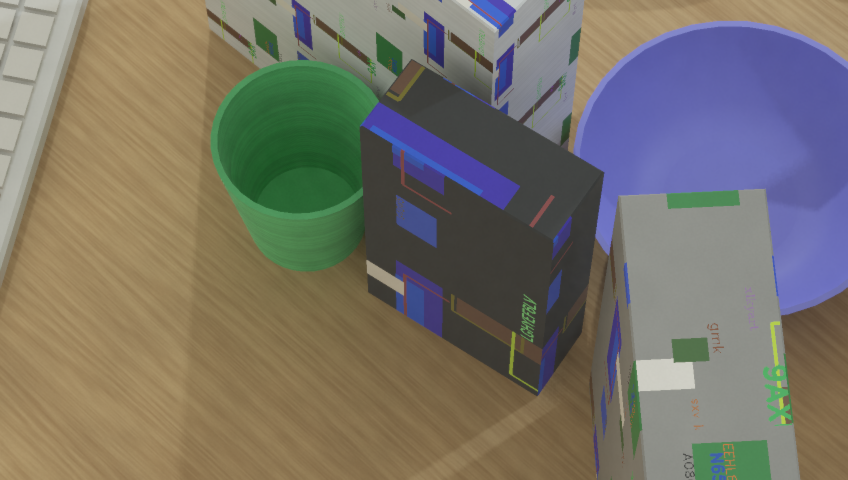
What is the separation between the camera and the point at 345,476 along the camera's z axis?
115.3cm

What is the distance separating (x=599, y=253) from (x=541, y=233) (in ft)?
0.608

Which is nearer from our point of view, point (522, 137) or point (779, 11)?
point (522, 137)

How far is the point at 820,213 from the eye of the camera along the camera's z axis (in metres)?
1.201

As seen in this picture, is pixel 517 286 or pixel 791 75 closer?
pixel 517 286

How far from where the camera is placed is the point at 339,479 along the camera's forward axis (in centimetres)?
115.3

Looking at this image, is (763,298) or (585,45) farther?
(585,45)

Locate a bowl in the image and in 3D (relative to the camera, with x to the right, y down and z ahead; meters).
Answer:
(733, 137), at (0.147, -0.049, 1.219)

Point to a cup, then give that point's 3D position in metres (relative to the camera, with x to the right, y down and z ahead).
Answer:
[296, 160], at (-0.060, -0.037, 1.207)

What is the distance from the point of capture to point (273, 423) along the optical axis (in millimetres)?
1164

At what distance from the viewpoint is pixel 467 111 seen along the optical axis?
3.411ft

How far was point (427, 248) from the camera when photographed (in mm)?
1101

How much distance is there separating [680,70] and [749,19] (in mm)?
61

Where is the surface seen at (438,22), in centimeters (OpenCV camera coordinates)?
(0.6, -8.8, 104.7)

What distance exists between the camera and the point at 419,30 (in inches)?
42.00

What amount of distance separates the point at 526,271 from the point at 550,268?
20 millimetres

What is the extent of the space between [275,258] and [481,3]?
216 millimetres

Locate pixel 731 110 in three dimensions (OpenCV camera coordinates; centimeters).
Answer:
(14.6, -6.1, 122.1)

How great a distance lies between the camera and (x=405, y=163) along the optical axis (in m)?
1.040
